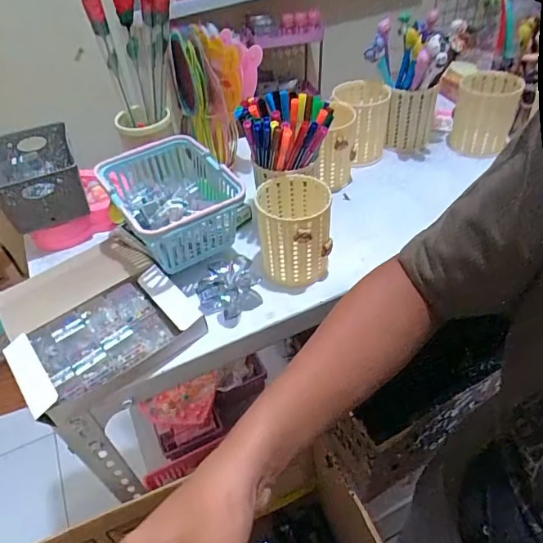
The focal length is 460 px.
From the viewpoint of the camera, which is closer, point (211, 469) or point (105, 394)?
point (211, 469)

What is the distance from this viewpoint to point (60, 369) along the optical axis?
0.45 m

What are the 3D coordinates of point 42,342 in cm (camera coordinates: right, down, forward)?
(-23.8, 7.4, 48.0)

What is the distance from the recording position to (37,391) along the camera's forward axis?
0.43 metres

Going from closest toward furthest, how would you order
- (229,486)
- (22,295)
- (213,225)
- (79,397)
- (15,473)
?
(229,486)
(79,397)
(213,225)
(22,295)
(15,473)

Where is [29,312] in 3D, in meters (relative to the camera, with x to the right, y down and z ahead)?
(-0.308, 0.052, 0.583)

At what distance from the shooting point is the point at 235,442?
13.13 inches

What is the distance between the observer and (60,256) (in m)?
0.61

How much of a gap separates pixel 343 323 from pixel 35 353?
1.011 feet

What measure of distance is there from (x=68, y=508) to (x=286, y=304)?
1.53 meters

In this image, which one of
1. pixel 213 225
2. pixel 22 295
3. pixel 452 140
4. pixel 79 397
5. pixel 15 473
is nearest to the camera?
pixel 79 397

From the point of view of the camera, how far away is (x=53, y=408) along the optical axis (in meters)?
0.42

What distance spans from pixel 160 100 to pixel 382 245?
1.335 feet

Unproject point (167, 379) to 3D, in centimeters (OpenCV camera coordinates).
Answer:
(-10.8, 11.2, 47.8)

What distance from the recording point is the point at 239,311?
1.692 feet

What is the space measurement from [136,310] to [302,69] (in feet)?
6.28

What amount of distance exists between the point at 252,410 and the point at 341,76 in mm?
2217

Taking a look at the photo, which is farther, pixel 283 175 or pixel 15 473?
pixel 15 473

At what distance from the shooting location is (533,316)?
375 millimetres

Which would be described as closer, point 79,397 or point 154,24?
point 79,397

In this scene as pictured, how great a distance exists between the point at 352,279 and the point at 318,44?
176.9 centimetres

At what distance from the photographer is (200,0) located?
5.868ft

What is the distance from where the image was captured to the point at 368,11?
84.09 inches
